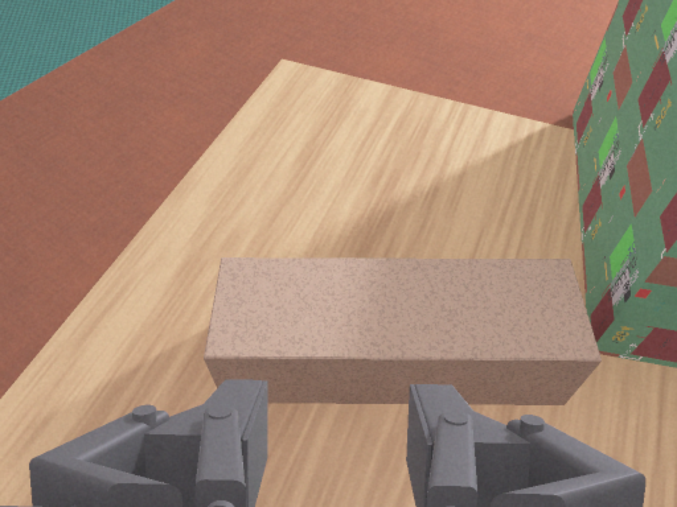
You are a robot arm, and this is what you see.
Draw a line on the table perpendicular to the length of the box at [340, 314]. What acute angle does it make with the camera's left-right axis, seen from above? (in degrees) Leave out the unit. 89
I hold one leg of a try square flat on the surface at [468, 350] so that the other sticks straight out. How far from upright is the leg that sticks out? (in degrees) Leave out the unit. 1
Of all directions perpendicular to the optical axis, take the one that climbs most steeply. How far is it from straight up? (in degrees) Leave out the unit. 53
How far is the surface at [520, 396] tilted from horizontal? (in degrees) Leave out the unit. 90
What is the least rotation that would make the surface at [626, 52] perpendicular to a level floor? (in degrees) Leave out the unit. 0
